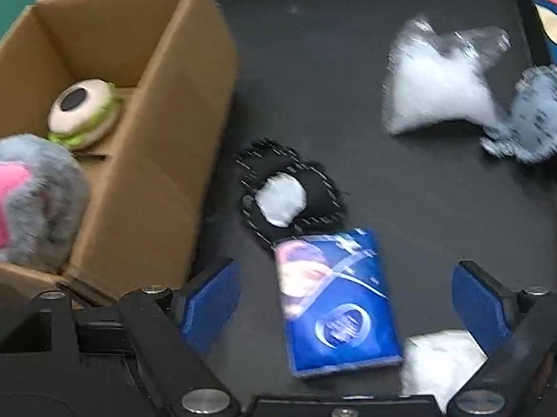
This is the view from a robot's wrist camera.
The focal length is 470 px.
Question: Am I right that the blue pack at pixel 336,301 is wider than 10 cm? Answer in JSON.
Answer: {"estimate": false}

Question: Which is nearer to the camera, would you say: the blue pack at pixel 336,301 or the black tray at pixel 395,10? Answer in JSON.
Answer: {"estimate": "blue pack"}

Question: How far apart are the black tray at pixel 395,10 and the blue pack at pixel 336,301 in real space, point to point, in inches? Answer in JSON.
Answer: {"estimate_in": 9.7}

